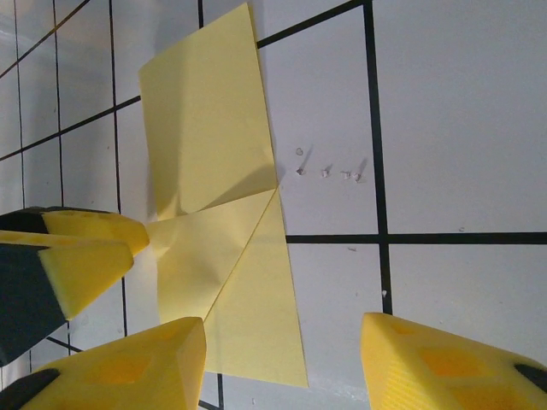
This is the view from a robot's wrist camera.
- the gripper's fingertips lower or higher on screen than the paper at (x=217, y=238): Lower
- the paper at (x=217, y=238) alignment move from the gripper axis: Left: 3 centimetres, down: 3 centimetres
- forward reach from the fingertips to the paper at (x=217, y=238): 10 centimetres
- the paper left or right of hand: Left
